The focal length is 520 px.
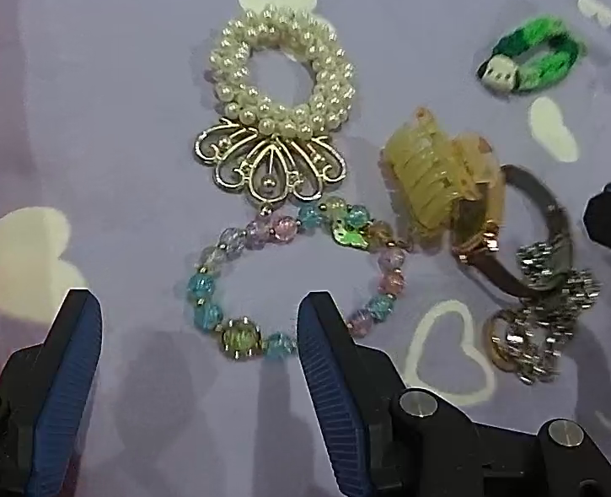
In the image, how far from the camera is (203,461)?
0.135 m

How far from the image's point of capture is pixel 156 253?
0.507 feet

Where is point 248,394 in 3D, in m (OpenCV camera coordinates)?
(-0.015, 0.043, 0.148)

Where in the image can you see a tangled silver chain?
[544,327]

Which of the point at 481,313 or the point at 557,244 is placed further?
the point at 557,244

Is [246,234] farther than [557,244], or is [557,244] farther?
[557,244]

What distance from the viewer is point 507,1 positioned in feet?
0.889

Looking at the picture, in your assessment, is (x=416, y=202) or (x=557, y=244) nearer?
(x=416, y=202)

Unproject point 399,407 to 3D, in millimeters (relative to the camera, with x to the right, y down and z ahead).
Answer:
(17, 27, 85)

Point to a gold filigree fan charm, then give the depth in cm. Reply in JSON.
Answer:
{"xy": [270, 162], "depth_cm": 17.8}

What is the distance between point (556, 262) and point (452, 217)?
0.057 m

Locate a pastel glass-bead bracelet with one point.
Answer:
(291,285)

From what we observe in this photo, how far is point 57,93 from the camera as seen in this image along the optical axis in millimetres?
162

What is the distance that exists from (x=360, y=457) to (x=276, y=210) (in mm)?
106

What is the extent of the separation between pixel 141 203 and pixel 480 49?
189 millimetres

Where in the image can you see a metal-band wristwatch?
(535,226)

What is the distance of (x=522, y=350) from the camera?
0.608 ft

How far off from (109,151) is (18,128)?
0.110 feet

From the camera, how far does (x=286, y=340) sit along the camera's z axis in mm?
157

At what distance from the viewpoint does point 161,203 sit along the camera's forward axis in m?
0.161

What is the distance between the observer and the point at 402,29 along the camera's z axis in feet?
0.750

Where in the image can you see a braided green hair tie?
(531, 57)
